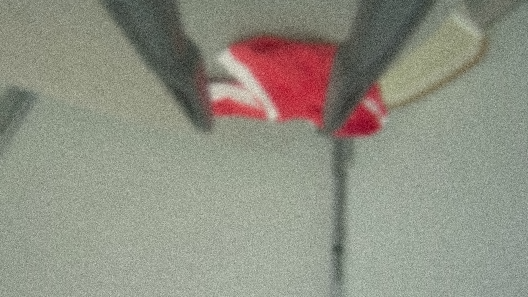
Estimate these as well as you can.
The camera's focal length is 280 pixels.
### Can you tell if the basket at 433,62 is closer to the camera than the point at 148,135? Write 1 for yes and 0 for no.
1

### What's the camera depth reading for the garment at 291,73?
28.7 cm.

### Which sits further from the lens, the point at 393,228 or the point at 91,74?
The point at 393,228.

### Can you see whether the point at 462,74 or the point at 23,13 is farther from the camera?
The point at 462,74.

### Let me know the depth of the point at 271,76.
29.9 cm.

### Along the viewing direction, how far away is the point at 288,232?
89.4 cm.

